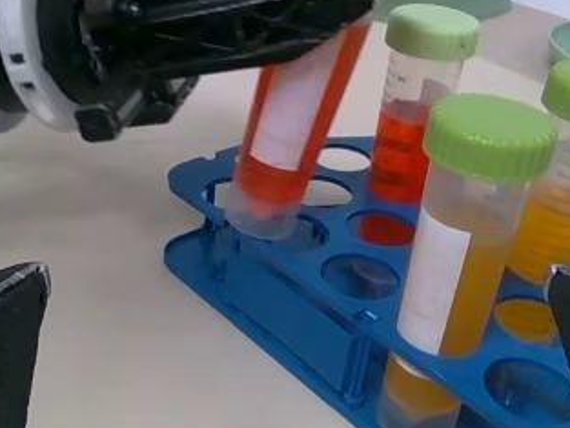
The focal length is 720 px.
Query: Which has the larger depth value, the red test tube at (299, 77) or pixel (4, 421)?
A) the red test tube at (299, 77)
B) pixel (4, 421)
Result: A)
Query: What's the camera depth reading for pixel (416, 361)?
A) 22.4 cm
B) 3.0 cm
C) 11.4 cm
D) 5.8 cm
Result: A)
Query: Okay, pixel (343, 317) versus pixel (124, 275): which one's closer to the camera?
A) pixel (343, 317)
B) pixel (124, 275)
Result: A)
Query: How far are the red test tube at (299, 77) and pixel (53, 239) from each other?
A) 23.3 cm
B) 15.7 cm
Result: B)
Query: Tell me the distance between pixel (228, 328) and pixel (343, 317).
A) 6.3 cm
B) 14.8 cm
C) 9.7 cm
Result: A)
